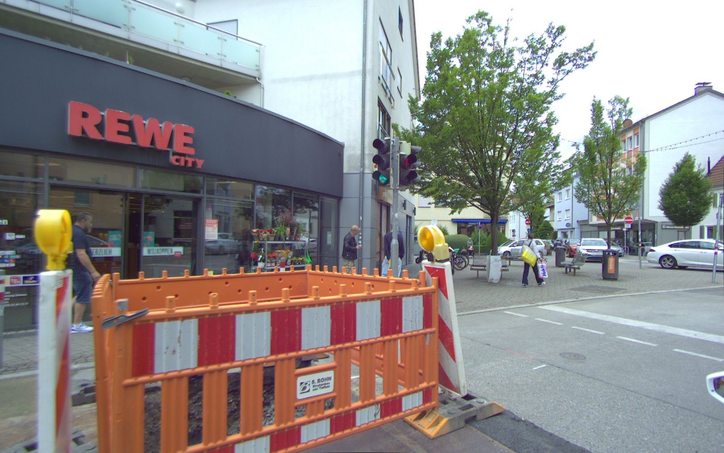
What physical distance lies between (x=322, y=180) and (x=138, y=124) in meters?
5.30

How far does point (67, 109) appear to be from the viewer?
20.0 ft

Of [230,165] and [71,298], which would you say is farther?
[230,165]

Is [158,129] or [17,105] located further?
[158,129]

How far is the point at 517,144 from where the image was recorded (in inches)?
389

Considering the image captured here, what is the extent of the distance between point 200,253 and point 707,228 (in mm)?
38332

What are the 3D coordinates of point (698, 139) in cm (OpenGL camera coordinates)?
(2938, 764, -3272)

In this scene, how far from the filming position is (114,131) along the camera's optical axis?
6.51m

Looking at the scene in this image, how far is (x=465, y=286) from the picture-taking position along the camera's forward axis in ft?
34.3

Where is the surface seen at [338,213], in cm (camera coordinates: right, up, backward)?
(-87, 50, -1243)

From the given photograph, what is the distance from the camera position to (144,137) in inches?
271

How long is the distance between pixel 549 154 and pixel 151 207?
2257cm

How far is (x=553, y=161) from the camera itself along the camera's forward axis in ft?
42.9

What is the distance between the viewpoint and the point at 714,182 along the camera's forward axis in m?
29.3

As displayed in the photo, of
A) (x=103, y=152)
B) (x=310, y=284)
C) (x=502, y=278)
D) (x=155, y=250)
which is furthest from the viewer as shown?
(x=502, y=278)

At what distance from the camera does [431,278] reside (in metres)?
2.86

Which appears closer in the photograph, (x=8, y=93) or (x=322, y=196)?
(x=8, y=93)

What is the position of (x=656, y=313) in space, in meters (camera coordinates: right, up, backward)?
(5.47, -1.51, -6.96)

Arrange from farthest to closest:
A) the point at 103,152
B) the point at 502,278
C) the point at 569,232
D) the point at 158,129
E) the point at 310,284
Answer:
the point at 569,232, the point at 502,278, the point at 158,129, the point at 103,152, the point at 310,284

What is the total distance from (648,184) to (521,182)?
2931 centimetres

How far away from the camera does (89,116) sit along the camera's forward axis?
6.34 meters

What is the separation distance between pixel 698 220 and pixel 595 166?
25.0 metres

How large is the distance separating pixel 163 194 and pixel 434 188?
21.5ft
